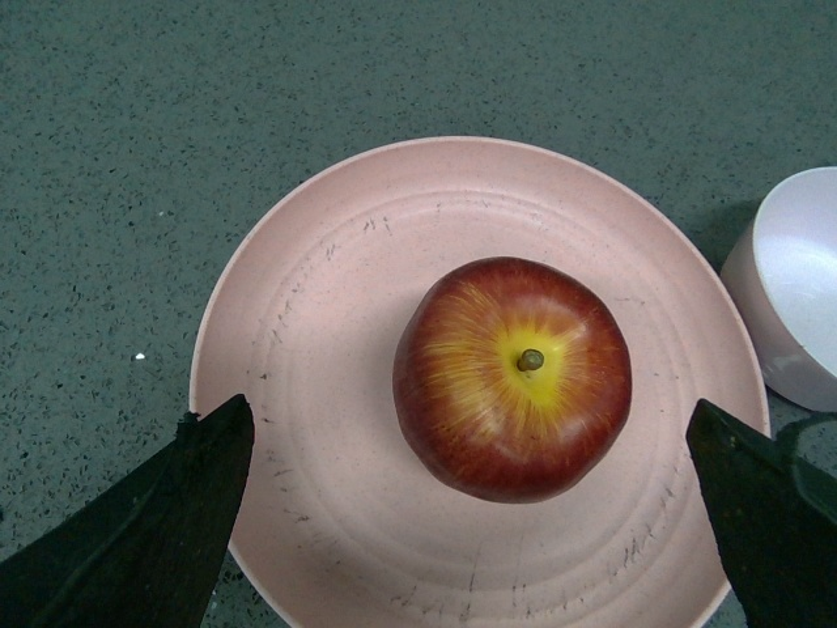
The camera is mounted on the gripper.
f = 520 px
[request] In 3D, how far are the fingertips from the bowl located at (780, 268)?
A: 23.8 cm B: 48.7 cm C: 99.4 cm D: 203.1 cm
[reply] A
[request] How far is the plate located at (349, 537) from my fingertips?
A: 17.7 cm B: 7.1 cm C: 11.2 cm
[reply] C
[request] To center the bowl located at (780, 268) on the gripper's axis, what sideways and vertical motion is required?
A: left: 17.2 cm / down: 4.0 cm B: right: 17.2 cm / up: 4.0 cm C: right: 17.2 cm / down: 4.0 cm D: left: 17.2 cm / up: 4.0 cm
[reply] C
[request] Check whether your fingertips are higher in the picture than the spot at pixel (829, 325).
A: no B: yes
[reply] A
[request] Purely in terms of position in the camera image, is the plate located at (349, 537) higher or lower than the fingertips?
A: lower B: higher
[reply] A
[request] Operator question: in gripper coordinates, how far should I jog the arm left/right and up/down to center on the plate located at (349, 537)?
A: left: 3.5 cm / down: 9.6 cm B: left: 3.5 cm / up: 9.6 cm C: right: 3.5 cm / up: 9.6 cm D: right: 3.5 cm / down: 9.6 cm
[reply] A
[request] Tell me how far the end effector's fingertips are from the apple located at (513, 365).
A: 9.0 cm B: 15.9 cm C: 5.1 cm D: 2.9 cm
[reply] C
